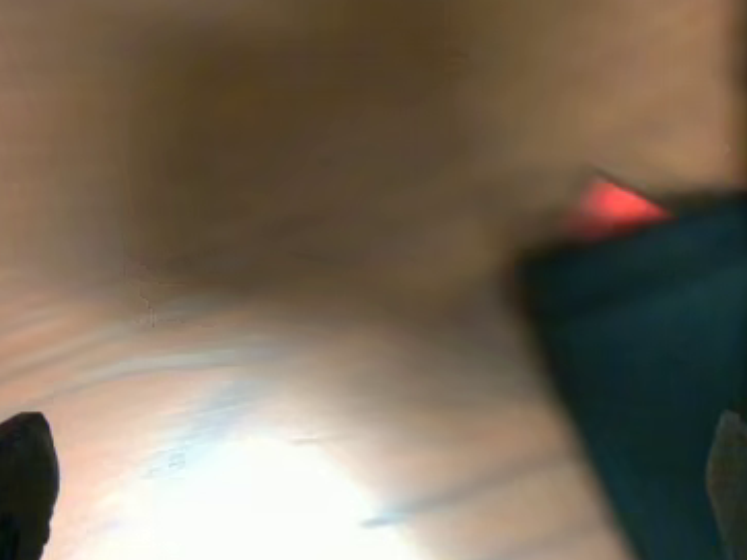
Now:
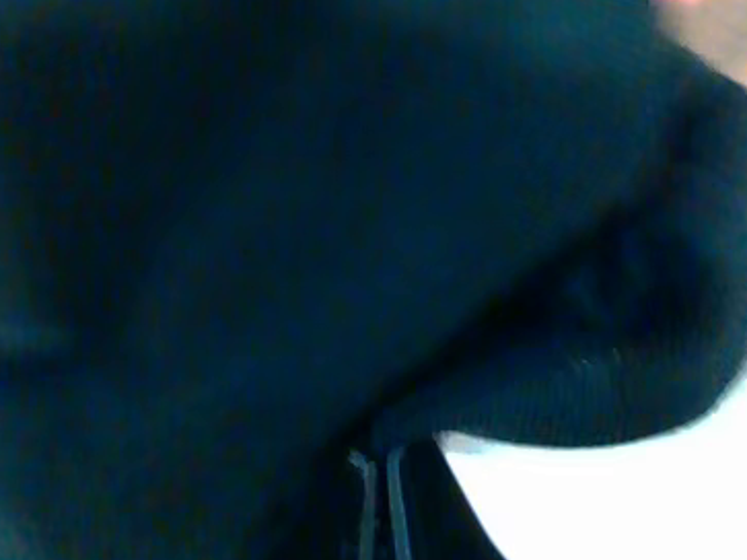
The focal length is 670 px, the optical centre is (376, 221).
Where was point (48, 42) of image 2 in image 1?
out of view
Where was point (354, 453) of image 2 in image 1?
on the gripper
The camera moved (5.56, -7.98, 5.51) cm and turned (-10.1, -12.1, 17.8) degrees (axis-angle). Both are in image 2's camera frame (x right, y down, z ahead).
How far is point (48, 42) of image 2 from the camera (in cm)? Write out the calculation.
Same point in image 1: out of view, so can't triangulate
Depth by eye ≈ 11.1 cm
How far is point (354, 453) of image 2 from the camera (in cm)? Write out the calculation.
Same point in image 1: it moves with the camera, so can't triangulate
Depth by eye ≈ 7.9 cm
